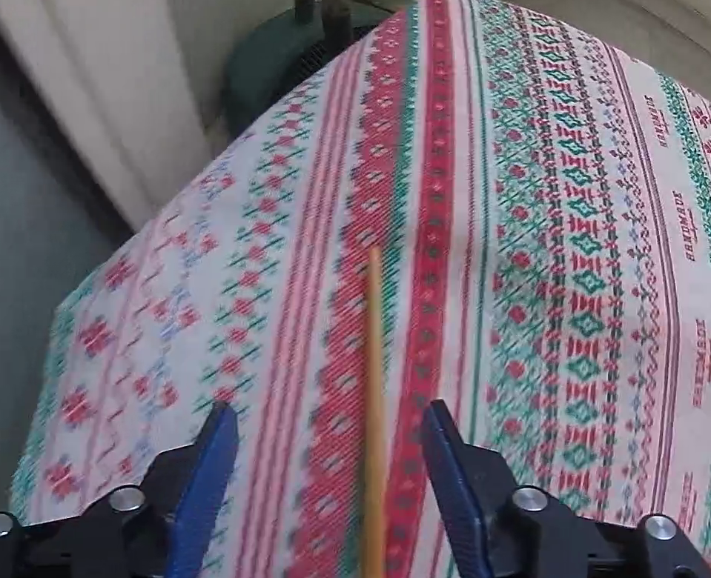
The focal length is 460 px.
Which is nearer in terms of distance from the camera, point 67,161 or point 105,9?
point 105,9

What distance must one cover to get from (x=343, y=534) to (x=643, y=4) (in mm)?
1110

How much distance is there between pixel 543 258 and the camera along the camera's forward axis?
18.8 centimetres

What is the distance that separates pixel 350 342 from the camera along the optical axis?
17.3 centimetres

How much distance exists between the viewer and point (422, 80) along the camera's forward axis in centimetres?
22.1

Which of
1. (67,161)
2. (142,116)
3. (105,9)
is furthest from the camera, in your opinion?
(142,116)

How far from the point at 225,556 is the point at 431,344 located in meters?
0.113

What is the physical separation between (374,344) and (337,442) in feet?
0.130

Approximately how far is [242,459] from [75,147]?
14.5 cm

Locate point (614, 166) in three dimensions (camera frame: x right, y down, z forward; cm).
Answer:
(13.8, -6.5, 20.9)

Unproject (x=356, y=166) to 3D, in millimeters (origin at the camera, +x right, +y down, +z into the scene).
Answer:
(1, -55, 202)

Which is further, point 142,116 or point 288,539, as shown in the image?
point 142,116

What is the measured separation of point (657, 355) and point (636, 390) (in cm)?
2.0

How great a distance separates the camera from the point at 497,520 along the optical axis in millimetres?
72

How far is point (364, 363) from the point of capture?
171 millimetres

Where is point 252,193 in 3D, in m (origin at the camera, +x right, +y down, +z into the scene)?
(-0.044, -0.042, 0.192)

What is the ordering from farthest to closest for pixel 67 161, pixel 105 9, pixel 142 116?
1. pixel 142 116
2. pixel 67 161
3. pixel 105 9

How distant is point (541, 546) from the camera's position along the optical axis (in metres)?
0.062

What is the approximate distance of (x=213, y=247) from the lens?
18.1 cm

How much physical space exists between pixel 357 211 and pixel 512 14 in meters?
0.192

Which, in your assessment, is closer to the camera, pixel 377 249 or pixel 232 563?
pixel 232 563

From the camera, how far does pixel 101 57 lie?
5.39 inches

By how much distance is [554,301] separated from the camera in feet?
0.600
